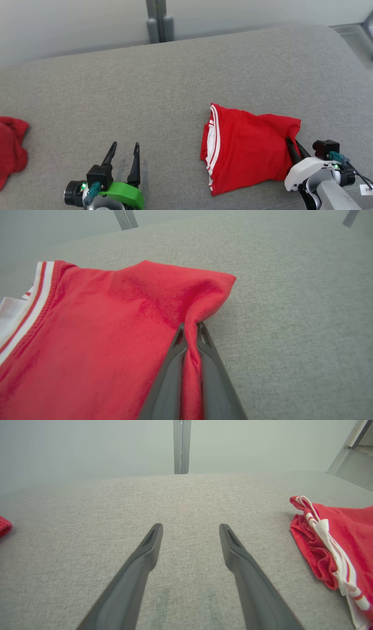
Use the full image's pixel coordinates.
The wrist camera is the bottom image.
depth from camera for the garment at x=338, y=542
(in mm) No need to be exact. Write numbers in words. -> one hundred seventy-nine millimetres
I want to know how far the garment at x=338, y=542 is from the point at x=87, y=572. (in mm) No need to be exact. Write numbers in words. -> three hundred sixteen millimetres
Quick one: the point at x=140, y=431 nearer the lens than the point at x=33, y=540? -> no
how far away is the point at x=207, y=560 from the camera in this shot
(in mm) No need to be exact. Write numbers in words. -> one hundred seventy-seven millimetres
